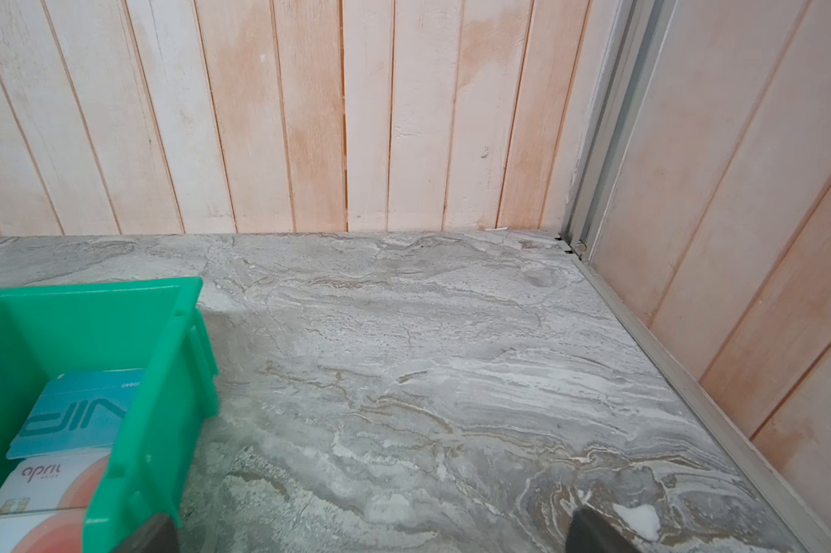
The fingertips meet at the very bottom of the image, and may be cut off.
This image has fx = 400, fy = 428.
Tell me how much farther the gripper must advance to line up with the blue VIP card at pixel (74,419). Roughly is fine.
12 cm
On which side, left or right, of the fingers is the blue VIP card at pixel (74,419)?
Left
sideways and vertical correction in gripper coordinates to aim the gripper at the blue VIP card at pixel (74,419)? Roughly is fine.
16 cm left, 7 cm down
